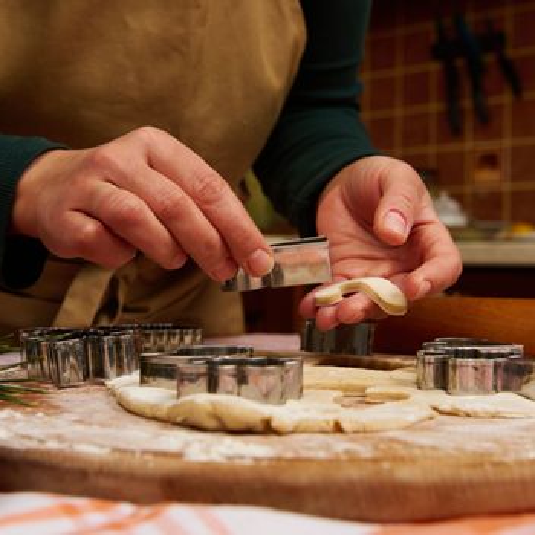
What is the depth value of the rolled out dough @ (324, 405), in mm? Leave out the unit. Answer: 793
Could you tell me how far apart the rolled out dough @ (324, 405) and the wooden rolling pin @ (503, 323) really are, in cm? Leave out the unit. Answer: 28.4
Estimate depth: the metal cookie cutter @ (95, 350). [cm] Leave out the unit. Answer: 90.6
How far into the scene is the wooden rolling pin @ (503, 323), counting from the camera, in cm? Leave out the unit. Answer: 103.2
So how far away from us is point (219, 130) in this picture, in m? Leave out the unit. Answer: 1.166
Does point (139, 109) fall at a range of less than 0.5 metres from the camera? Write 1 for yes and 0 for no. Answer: 0
